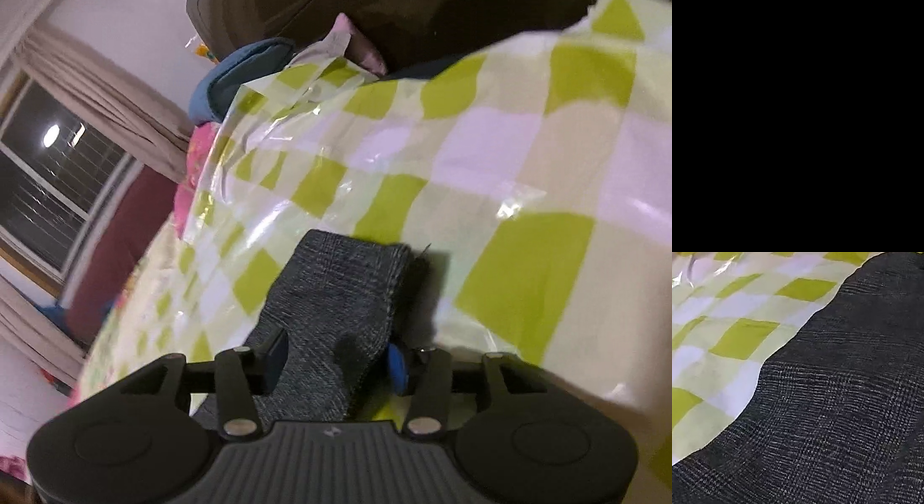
1. depth check: point column 679, row 286 vs point column 730, row 374, which is farther
[A] point column 730, row 374
[B] point column 679, row 286
B
2. Less than 70 centimeters from the camera: is that where the green-and-white checked sheet at pixel column 672, row 333 is?
[A] Yes
[B] No
A
3. If you measured straight from the green-and-white checked sheet at pixel column 672, row 333 to point column 726, row 371 with a ruler, what would you get?
[A] 27.8 centimeters
[B] 45.5 centimeters
[C] 17.0 centimeters
C
4. Estimate the camera's range to point column 690, row 378.
[A] 30.9 centimeters
[B] 67.0 centimeters
A
5. From where this photo was taken, how far away is point column 726, row 371?
[A] 29.9 centimeters
[B] 15.6 centimeters
[C] 4.2 centimeters
[D] 8.1 centimeters
A
